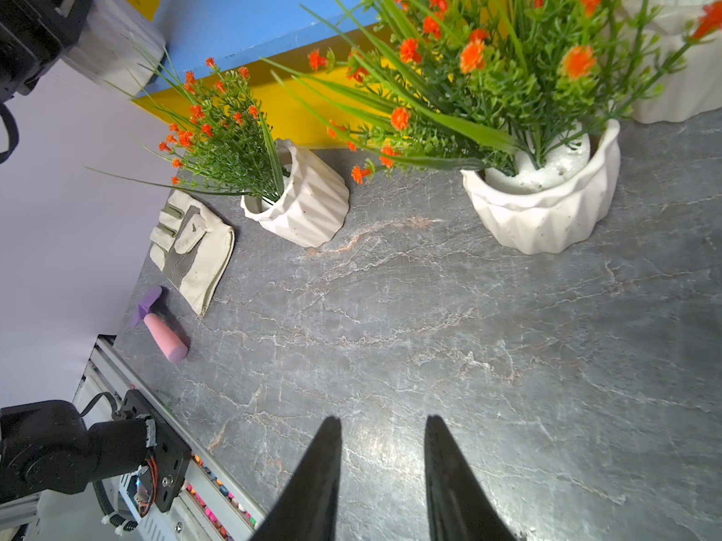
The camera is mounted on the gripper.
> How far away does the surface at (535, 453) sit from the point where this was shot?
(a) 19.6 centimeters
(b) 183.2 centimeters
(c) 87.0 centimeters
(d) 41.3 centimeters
(a) 19.6 centimeters
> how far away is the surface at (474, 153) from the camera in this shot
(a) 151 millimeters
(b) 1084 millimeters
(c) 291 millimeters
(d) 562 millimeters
(a) 151 millimeters
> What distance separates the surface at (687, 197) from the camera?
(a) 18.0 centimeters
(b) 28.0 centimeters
(a) 18.0 centimeters
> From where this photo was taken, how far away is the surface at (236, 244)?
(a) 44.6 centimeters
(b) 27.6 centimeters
(a) 44.6 centimeters
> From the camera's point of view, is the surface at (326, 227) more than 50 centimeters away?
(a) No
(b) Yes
(a) No
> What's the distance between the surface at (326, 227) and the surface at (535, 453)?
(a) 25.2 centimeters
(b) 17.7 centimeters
(a) 25.2 centimeters
